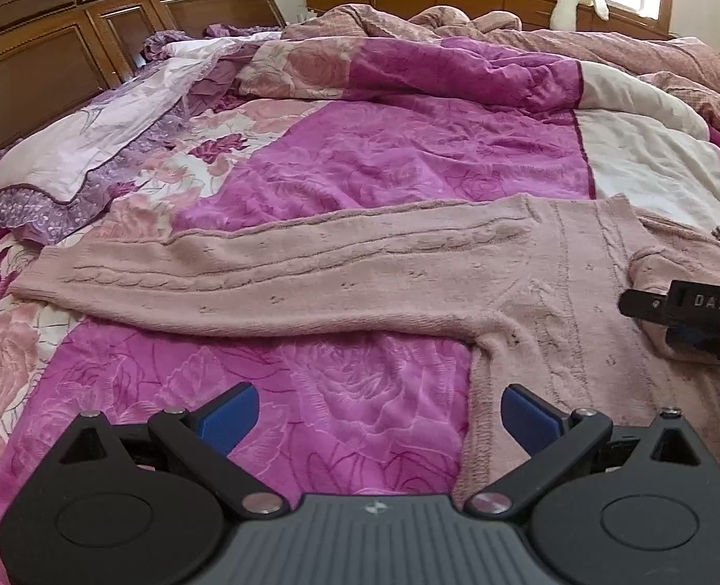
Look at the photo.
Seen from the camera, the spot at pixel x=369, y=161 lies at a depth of 41.1 centimetres.
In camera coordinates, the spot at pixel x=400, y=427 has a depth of 18.8 centimetres.
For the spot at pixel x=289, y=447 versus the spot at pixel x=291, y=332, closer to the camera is the spot at pixel x=289, y=447.
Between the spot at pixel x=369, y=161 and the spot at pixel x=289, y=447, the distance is 32.4 centimetres.
